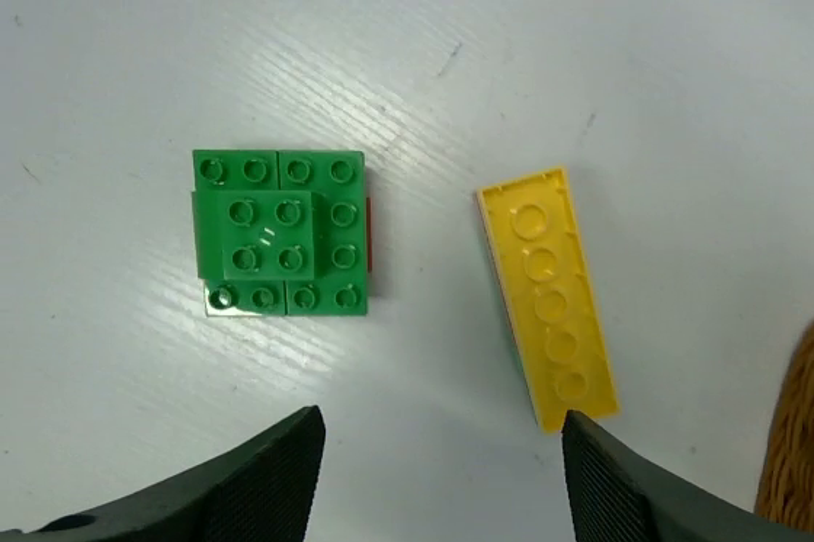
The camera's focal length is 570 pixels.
Reading across the image the way English is read, which one comes earlier, the yellow lego @ (528, 211) or the green lego @ (279, 217)?
Answer:
the green lego
In image coordinates where x increases rightward, what sign, positive or negative, does the horizontal displacement from the yellow lego @ (528, 211) to the green lego @ (279, 217) have?
Answer:
negative
